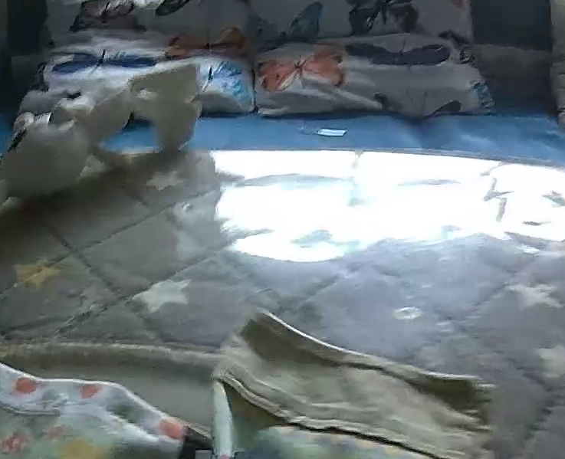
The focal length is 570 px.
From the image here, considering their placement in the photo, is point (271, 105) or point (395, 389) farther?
point (271, 105)

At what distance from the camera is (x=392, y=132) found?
1.256 metres

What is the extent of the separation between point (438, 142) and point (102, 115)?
3.272 feet

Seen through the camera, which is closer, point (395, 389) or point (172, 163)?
point (395, 389)

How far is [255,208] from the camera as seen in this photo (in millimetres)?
318

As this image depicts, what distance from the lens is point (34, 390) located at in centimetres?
20.4

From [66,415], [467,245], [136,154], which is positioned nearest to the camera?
[66,415]

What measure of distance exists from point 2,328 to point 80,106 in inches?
6.29

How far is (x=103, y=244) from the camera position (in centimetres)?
29.1

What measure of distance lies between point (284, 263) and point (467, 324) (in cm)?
9.1

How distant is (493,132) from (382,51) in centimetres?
34.4

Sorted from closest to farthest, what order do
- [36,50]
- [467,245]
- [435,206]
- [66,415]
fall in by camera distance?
[66,415], [467,245], [435,206], [36,50]

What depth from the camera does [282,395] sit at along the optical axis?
0.199 metres

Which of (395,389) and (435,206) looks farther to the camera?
(435,206)

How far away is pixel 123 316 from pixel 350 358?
102 millimetres

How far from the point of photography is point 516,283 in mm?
263

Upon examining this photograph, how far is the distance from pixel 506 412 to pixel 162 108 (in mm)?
290

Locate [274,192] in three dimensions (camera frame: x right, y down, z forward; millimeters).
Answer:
(-5, -22, 334)

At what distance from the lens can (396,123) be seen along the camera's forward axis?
1.296 m

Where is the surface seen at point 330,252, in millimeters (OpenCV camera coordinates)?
(23, 11, 282)

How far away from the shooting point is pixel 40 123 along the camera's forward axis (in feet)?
1.055

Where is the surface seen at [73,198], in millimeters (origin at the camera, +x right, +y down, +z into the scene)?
(-126, -21, 333)

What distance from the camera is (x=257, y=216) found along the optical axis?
1.023ft
